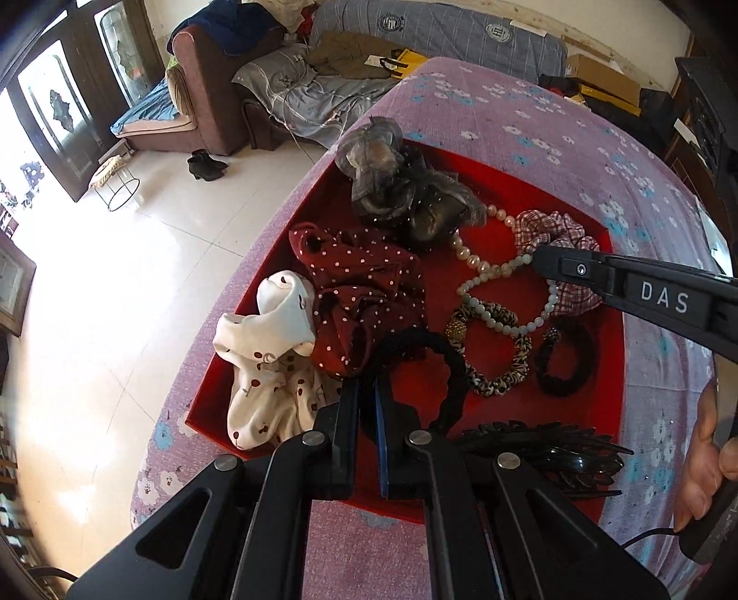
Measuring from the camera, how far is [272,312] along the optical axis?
10.6 centimetres

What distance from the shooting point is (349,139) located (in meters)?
0.139

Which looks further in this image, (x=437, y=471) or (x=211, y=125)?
(x=211, y=125)

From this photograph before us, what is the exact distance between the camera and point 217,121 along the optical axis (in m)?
1.163

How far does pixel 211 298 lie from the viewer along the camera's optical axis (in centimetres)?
104.3

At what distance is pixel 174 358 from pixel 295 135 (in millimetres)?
1183

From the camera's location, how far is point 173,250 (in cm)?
115.8

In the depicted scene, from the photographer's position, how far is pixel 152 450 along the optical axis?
13.0cm

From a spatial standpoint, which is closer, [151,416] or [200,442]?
[200,442]

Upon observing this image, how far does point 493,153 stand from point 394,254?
0.733 ft

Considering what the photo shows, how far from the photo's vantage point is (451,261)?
18.2 cm

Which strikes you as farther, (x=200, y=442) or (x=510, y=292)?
(x=510, y=292)

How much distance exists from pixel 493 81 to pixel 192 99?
153.8 centimetres

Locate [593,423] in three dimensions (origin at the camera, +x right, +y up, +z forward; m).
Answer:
(0.152, -0.077, 0.134)

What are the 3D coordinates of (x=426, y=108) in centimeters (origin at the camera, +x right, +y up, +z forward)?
(7.4, 25.1, 28.7)

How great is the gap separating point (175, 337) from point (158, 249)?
0.561m

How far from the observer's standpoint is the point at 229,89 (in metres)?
1.052
